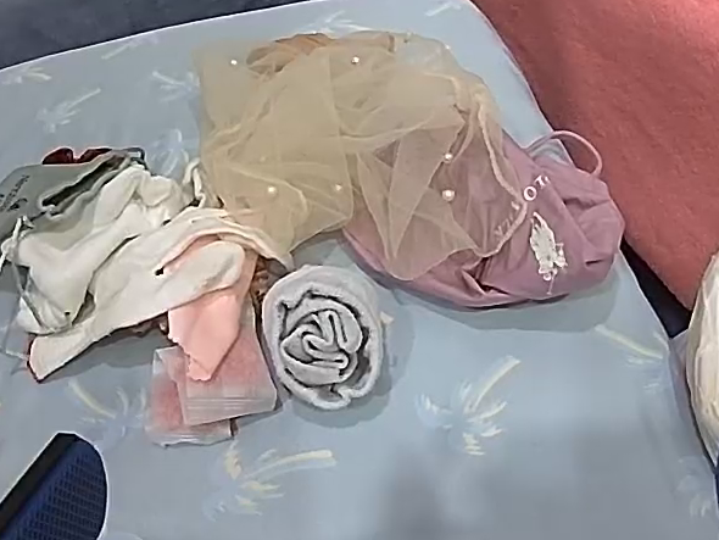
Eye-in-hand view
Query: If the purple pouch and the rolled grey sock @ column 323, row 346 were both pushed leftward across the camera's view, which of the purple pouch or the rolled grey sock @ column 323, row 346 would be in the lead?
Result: The rolled grey sock
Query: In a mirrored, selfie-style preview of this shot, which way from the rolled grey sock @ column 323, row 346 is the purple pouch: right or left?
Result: Left
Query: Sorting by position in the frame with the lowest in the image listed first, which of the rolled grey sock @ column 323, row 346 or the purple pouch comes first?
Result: The rolled grey sock
